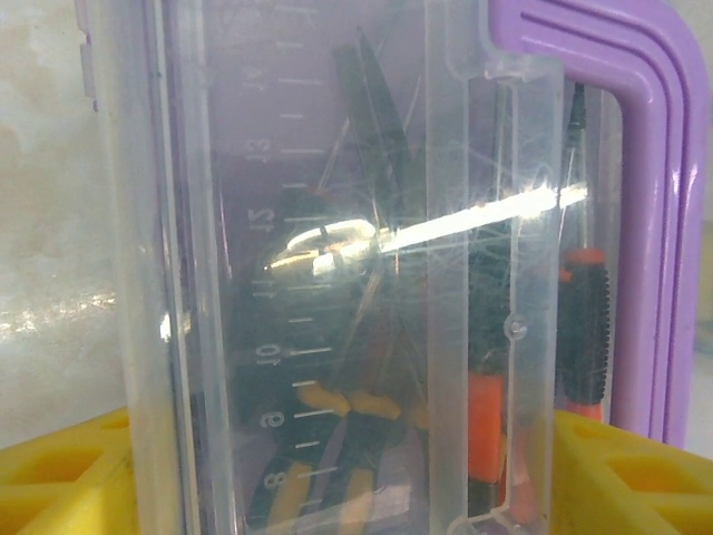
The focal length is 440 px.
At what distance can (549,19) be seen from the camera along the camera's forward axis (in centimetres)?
8.0

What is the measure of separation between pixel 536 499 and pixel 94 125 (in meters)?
0.185

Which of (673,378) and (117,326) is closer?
(673,378)

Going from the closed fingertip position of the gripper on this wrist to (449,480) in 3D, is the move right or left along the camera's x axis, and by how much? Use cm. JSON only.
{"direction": "right", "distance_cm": 1.9}

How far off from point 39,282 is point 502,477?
0.558 feet

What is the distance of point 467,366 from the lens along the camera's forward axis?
8.5cm

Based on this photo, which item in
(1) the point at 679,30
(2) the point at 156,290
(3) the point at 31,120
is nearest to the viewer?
(2) the point at 156,290

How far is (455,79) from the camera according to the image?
0.079 metres

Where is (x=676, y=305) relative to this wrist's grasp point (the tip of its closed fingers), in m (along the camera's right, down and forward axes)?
(0.073, -0.026, 0.004)

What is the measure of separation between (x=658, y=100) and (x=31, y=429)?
0.224 metres

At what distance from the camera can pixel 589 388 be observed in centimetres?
10.0

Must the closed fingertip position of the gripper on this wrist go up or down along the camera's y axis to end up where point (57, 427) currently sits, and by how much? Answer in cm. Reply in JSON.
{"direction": "down", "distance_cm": 2.7}

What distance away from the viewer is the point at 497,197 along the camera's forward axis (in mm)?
83

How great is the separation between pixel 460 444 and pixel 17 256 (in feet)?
0.549

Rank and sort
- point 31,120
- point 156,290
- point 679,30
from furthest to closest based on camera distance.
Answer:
point 31,120 > point 679,30 > point 156,290

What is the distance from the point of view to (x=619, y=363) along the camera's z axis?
9.8 centimetres

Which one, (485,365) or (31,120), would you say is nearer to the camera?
(485,365)

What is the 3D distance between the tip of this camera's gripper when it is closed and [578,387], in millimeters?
53

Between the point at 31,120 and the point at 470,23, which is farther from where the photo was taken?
the point at 31,120

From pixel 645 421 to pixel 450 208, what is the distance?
2.65 inches

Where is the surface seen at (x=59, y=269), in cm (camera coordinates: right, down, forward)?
(-11.0, -0.1, 16.5)

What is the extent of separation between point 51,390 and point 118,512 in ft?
0.412

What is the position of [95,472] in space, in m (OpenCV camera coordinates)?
(-0.038, 0.030, 0.065)

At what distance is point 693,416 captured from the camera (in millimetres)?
310

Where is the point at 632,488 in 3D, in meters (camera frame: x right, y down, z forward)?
(0.044, 0.034, 0.067)

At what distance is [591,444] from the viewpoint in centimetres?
7.5

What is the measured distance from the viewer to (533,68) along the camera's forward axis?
8.1 cm
